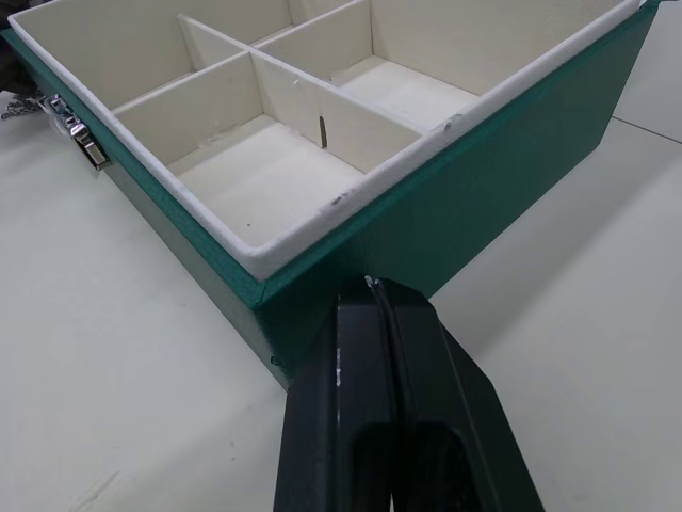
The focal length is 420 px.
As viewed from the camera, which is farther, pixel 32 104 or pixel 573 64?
pixel 32 104

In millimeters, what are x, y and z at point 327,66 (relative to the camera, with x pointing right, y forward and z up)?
(-7, 223, 103)

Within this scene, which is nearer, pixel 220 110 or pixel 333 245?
pixel 333 245

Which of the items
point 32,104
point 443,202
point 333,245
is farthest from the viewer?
point 32,104

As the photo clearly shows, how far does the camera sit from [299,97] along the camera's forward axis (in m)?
0.181

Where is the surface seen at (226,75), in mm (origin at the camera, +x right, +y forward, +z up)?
(-52, 188, 83)

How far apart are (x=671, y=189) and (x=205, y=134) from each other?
0.656 feet

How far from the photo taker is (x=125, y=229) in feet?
0.596

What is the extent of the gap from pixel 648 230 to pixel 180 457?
0.174m

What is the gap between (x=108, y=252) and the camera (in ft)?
0.568

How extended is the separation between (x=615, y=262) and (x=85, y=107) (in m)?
0.186

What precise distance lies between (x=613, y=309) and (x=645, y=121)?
0.360 feet

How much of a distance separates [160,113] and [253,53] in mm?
50

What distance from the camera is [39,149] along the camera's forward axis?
231mm

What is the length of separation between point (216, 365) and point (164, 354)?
0.064ft

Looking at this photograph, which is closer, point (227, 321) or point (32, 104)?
point (227, 321)

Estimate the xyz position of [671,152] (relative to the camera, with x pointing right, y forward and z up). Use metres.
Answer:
(0.141, 0.174, 0.045)

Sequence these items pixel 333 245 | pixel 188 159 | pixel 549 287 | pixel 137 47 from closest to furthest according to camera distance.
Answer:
pixel 333 245, pixel 549 287, pixel 188 159, pixel 137 47

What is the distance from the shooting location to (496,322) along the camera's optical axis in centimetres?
13.3

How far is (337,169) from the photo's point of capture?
183mm

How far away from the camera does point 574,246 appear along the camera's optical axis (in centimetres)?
14.8

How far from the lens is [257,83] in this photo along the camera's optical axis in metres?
0.200

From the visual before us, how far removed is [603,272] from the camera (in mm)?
140
